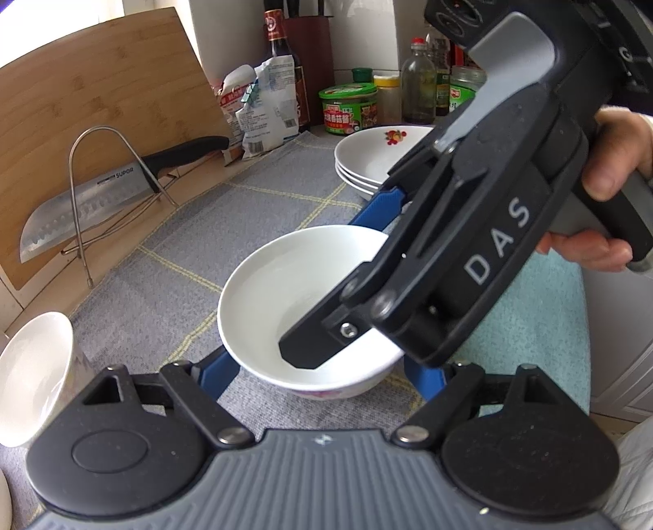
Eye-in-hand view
Question: How far is point x=121, y=258 from me, looking through this camera, in centimeters? No need to be exact. Answer in JSON.
Answer: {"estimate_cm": 30}

Question: How far is point x=360, y=384 from me, looking through this camera, in centimeters? No need to be exact. Answer in JSON.
Answer: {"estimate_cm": 12}

Question: How far is point x=361, y=25 from me, looking through this camera, in centimeters? No need to be exact. Answer in JSON.
Answer: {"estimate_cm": 45}

Question: How far is point x=385, y=112 from me, looking through this camera, in centimeters? No need to be exact. Answer in JSON.
Answer: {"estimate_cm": 50}

Question: How far is point x=329, y=465 from me, looking through this camera, in centimeters? No need to be exact. Answer in JSON.
Answer: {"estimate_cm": 5}

Question: How far is point x=376, y=424 from me, looking through this camera, in centimeters? No need to be exact. Answer in JSON.
Answer: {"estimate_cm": 15}

Question: What's the camera depth reading for point x=467, y=401, in centimeters? No need to be exact. Answer in JSON.
Answer: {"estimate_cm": 7}

